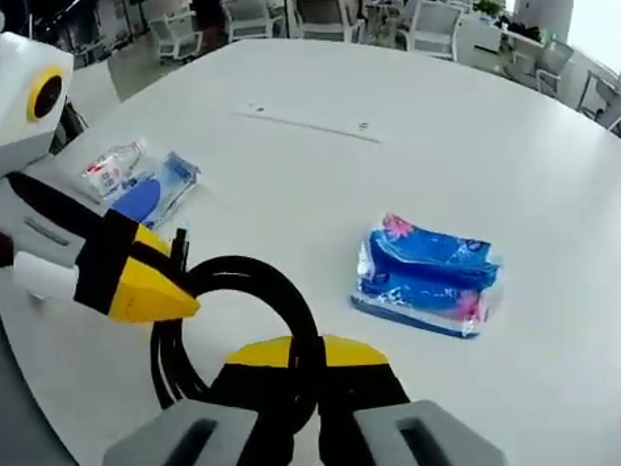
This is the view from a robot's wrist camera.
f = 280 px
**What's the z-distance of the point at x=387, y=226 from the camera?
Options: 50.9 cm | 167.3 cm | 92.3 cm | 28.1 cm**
28.1 cm

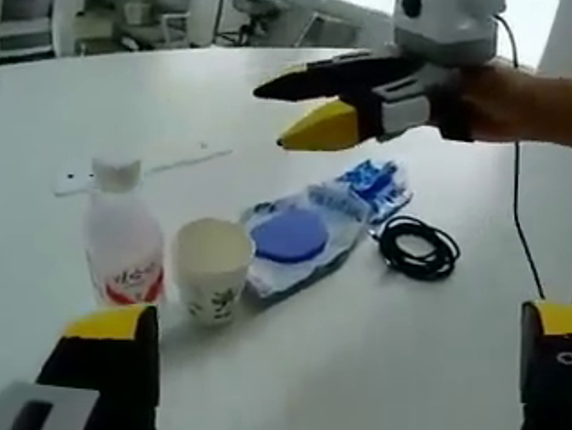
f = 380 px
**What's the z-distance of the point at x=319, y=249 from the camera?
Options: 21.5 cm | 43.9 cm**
43.9 cm

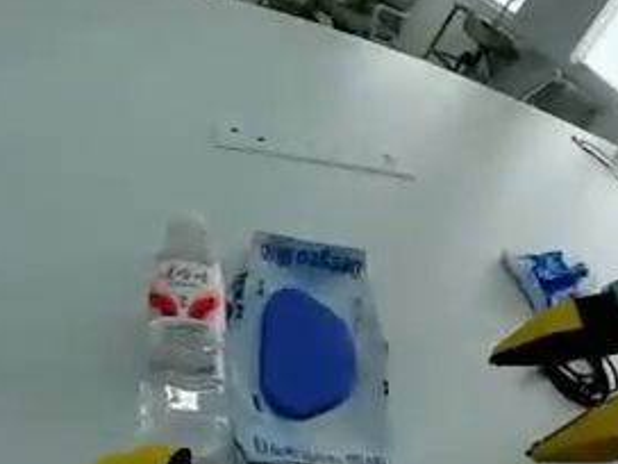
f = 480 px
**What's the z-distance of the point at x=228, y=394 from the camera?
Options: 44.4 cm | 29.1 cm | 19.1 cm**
29.1 cm

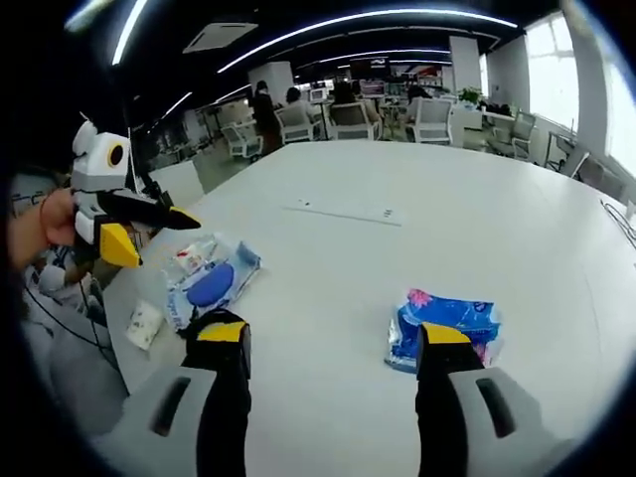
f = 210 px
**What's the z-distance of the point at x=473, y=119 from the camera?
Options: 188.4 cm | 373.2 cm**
373.2 cm

